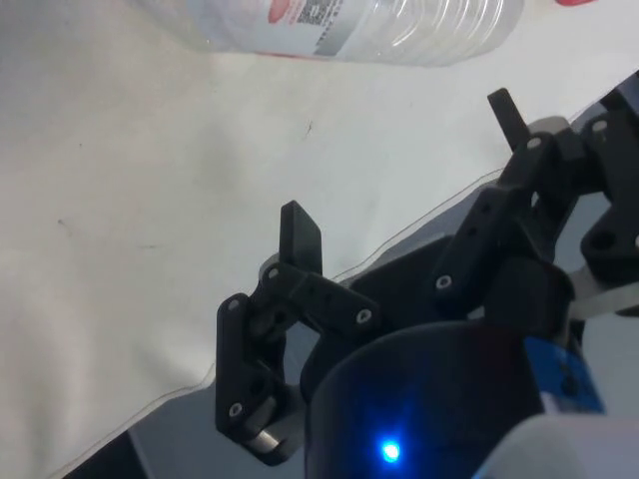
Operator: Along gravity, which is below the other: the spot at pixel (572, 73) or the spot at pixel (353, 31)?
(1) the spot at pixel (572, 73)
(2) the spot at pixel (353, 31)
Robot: 1
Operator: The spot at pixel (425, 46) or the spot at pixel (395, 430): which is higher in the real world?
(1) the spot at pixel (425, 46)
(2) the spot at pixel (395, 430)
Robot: 2
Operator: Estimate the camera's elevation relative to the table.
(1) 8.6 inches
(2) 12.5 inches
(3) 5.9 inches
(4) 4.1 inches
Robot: 1
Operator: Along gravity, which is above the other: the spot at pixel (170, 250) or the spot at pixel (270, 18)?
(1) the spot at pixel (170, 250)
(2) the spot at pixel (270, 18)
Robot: 2
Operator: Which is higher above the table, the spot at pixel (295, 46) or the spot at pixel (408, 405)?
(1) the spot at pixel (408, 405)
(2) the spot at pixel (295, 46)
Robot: 1
